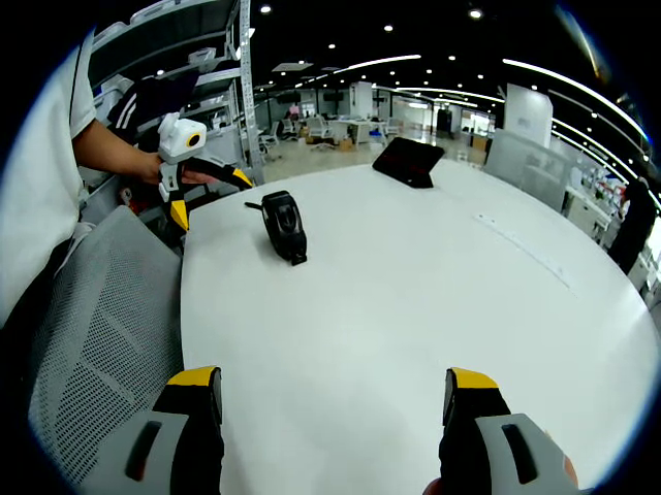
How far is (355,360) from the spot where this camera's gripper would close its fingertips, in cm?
7.3

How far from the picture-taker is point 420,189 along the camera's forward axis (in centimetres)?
50.6

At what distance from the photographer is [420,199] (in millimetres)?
455

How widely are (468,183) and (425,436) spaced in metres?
0.700

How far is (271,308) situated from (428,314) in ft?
0.588

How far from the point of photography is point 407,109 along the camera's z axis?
465.0 cm

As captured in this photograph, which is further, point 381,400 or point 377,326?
point 377,326

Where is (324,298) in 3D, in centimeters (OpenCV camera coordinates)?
(-1.1, 4.3, 25.1)

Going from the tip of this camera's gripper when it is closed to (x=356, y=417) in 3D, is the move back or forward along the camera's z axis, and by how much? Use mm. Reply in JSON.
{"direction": "forward", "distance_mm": 22}

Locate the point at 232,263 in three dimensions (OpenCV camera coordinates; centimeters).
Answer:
(-15.4, 0.3, 30.7)

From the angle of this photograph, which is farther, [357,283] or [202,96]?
[202,96]

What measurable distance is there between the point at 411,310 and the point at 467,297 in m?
0.083

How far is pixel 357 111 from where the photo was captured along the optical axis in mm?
4816

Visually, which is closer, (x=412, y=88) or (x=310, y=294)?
(x=310, y=294)

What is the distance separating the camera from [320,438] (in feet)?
0.436

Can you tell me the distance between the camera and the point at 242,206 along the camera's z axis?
47.3 cm

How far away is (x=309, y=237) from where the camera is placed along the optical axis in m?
0.349

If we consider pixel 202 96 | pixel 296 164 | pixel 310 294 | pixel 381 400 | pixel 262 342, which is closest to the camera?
pixel 381 400

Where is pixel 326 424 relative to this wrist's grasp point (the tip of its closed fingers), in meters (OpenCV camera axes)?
(-0.010, 0.072, 0.018)

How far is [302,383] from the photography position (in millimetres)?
173

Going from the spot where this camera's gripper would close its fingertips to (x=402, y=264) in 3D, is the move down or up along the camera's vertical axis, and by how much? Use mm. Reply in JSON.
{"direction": "up", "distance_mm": 57}

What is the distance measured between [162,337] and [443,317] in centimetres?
34.8

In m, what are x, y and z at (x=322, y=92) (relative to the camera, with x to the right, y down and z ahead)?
(-0.313, -4.595, 4.625)

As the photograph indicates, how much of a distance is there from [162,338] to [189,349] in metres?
0.059

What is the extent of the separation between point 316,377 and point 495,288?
260mm

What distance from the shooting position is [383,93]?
4.556 meters

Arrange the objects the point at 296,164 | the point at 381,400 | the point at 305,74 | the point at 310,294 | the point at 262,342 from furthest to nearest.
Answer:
the point at 305,74 > the point at 296,164 > the point at 310,294 > the point at 262,342 > the point at 381,400
